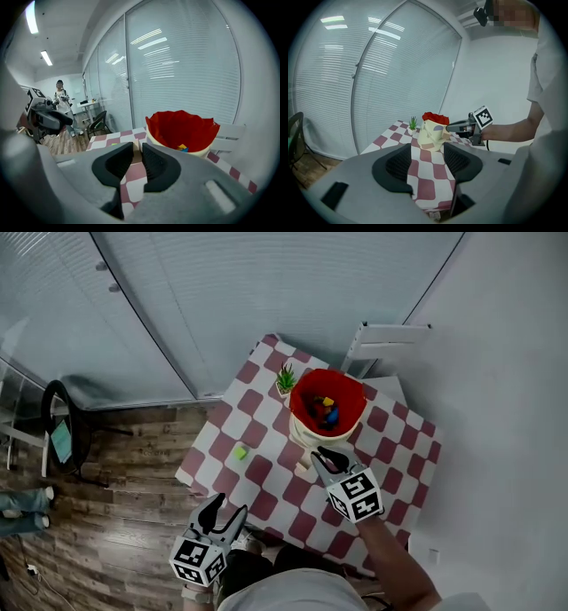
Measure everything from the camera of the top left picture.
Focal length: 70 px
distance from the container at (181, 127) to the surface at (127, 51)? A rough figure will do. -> 40 inches.
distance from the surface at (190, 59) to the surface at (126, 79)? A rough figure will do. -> 29 inches.
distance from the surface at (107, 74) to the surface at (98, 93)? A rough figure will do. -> 30 inches.
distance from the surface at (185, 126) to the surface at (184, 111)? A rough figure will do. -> 15 inches.
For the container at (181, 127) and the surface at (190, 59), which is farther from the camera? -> The surface at (190, 59).
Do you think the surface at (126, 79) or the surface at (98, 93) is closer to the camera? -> The surface at (126, 79).
